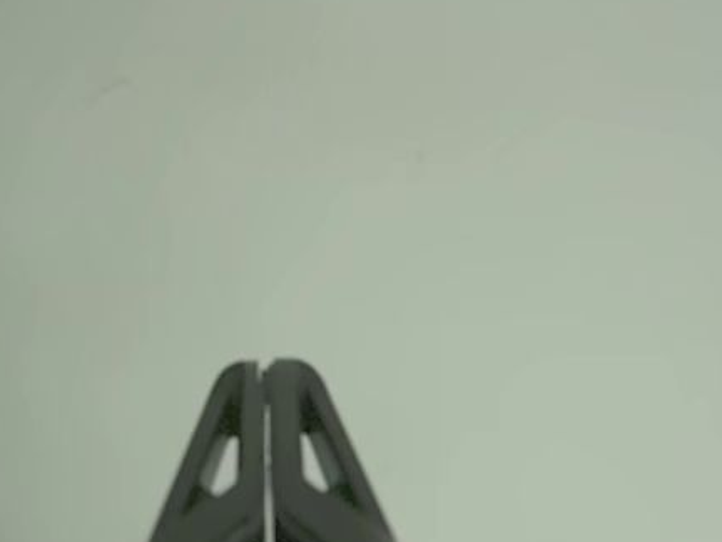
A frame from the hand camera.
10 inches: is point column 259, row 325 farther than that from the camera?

Yes

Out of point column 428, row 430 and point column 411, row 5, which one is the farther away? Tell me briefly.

Point column 428, row 430, I'd say.

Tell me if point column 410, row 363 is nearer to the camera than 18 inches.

No

